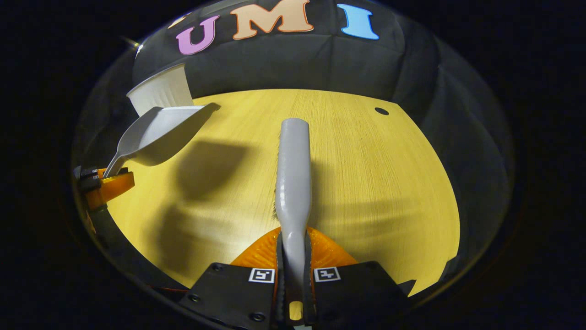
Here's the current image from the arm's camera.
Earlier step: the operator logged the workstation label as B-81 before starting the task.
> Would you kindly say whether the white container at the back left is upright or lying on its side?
It is upright
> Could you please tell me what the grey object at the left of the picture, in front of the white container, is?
It is a grey dustpan.
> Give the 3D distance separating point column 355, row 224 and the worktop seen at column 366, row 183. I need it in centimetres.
A string stretched from point column 355, row 224 to the worktop seen at column 366, row 183 would measure 8.1 cm.
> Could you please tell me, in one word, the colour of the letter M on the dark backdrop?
Orange
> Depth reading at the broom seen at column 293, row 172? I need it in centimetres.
The broom seen at column 293, row 172 sits 12.2 cm from the camera.
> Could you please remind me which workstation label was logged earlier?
B-81
